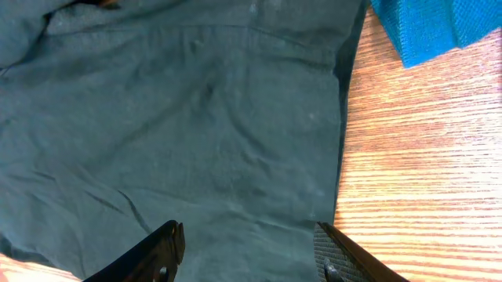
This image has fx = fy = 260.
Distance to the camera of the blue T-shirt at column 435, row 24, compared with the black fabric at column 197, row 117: closer.
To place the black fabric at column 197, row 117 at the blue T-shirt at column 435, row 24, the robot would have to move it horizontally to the right in the image.
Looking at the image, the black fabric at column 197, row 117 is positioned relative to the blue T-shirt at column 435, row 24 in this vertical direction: down.
